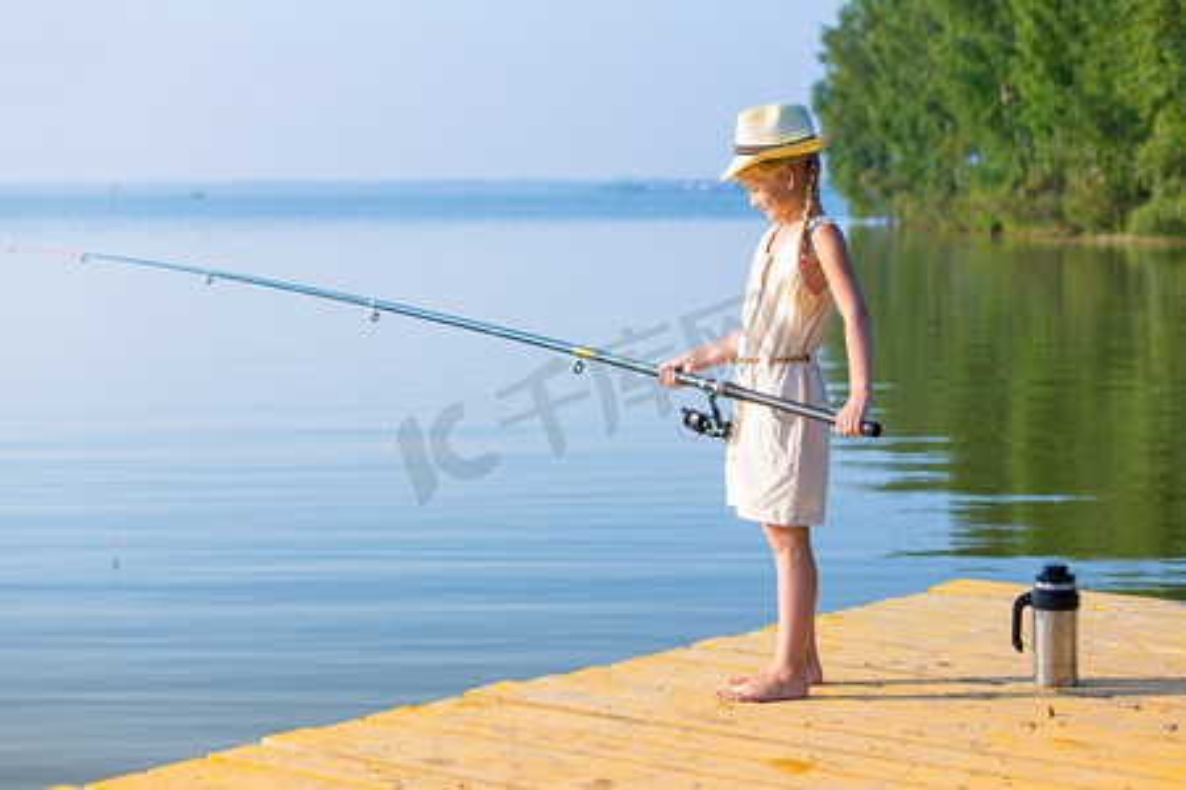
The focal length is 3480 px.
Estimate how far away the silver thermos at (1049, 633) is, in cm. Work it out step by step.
Edges: (1048, 563), (1044, 687)
Real size across the view ~ 38.1 cm
Size in the image = sqrt((1048 - 1044)**2 + (687 - 563)**2) = 124 px
Depth = focal length * real size / size in the image = 3480 * 38.1 / 124 = 1069.3 cm
